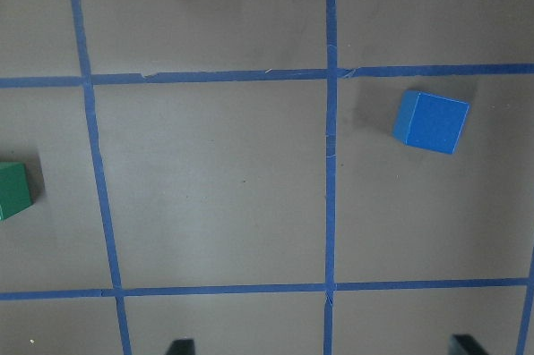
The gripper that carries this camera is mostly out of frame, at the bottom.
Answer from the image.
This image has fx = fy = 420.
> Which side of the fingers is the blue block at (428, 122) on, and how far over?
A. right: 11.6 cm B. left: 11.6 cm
A.
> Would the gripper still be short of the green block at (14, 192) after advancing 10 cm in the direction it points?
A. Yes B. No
A.
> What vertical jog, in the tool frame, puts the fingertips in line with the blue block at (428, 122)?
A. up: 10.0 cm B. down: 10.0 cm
A.
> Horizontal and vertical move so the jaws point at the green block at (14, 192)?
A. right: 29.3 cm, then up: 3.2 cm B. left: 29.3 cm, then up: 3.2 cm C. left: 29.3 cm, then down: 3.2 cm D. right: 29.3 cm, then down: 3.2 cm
B.
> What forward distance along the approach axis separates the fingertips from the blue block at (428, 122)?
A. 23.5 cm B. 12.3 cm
A.
